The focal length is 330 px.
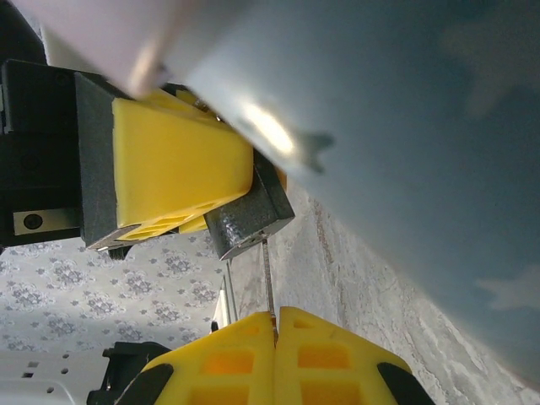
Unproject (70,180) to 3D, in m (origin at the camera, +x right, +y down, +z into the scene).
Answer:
(-0.078, -0.009, 0.128)

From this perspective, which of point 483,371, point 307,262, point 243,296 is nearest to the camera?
point 483,371

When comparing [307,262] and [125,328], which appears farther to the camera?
[125,328]

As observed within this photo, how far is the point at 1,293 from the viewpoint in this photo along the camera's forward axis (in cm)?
59.7

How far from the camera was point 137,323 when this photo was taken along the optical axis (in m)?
0.669

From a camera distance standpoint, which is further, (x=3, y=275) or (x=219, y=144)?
(x=3, y=275)

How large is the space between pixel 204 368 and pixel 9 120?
0.107m

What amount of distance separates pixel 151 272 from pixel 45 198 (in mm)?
557

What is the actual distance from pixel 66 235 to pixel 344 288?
155mm

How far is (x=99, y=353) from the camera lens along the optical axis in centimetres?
34.4

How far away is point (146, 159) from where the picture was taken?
0.086m

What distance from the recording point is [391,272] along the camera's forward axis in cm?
16.7

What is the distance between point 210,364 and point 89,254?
0.638 meters

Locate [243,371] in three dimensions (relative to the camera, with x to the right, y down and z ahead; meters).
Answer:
(-0.006, 0.038, 0.074)

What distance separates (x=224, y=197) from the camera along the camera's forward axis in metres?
0.088

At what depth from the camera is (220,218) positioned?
101 millimetres

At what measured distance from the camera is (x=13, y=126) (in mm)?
112

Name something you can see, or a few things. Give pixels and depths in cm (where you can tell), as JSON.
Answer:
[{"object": "key", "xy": [267, 279]}, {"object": "padlock", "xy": [249, 218], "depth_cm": 9.3}]
